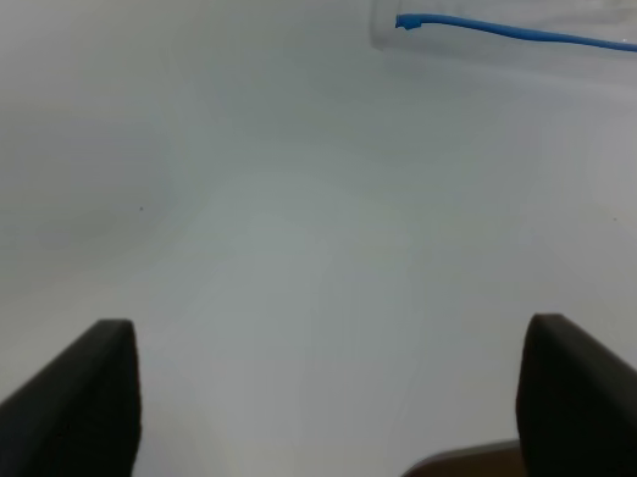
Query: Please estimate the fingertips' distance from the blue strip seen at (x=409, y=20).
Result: 43.7 centimeters
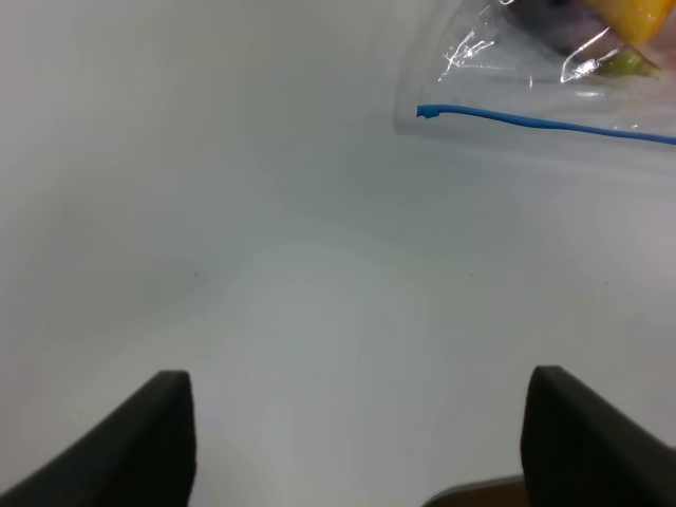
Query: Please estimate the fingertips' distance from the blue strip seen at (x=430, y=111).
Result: 43.8 centimeters
